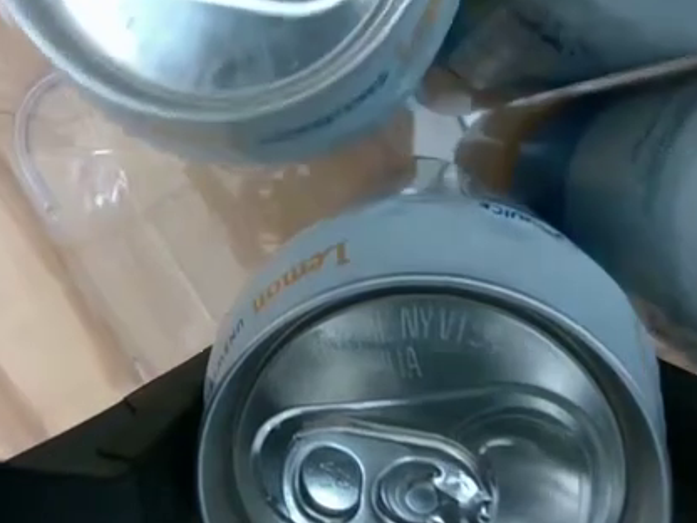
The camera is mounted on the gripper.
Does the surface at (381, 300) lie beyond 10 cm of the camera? nope
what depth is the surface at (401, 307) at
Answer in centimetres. 6.5 cm
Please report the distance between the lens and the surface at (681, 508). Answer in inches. 2.8 in
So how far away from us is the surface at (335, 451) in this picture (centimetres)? 6.9 cm
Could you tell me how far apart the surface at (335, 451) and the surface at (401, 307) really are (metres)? 0.020 m
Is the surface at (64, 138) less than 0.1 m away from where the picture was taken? nope
